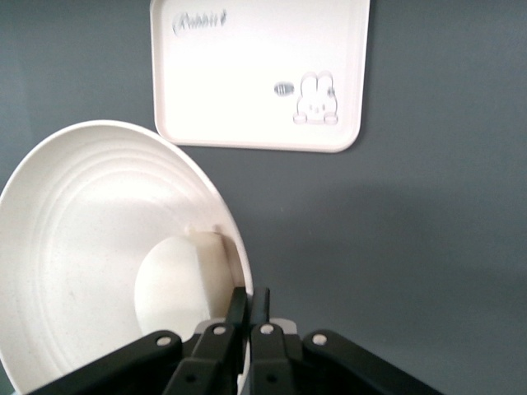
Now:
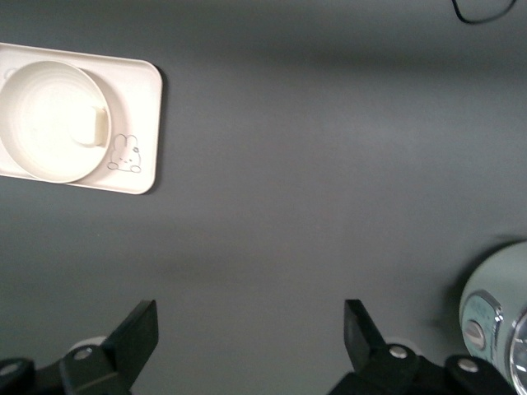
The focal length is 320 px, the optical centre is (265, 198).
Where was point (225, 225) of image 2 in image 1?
[465, 188]
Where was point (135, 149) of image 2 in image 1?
[330, 92]
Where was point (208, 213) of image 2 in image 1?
[438, 172]
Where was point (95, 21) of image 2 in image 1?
out of view
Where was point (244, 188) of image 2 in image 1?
[501, 130]
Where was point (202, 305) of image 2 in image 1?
[425, 302]
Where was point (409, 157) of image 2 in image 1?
out of view
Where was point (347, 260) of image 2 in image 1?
out of view
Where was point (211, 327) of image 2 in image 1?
[436, 333]
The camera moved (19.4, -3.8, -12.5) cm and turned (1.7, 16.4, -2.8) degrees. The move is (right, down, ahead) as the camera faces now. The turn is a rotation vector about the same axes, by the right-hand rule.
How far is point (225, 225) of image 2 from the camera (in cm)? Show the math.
In image 1: (465, 188)
Lens distortion: small
Without the rotation = (465, 188) rotated by (-1.7, -16.4, 2.8) degrees = (354, 205)
Parallax in x = 354 - 225 = 129 px
Pixels from centre = 354 - 265 = 89 px
Depth = (focal length · move right - pixels from centre · move ahead) / parallax = (320 · 19.4 - 89 · (-12.5)) / 129 = (6208 - (-1112.5)) / 129 = 7320.5 / 129 = 56.7 cm
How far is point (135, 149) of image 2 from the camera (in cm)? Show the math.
In image 1: (330, 92)
Lens distortion: small
Without the rotation = (330, 92) rotated by (-1.7, -16.4, 2.8) degrees = (242, 105)
Parallax in x = 242 - 135 = 107 px
Pixels from centre = 242 - 265 = -23 px
Depth = (focal length · move right - pixels from centre · move ahead) / parallax = (320 · 19.4 - (-23) · (-12.5)) / 107 = (6208 - 287.5) / 107 = 5920.5 / 107 = 55.3 cm
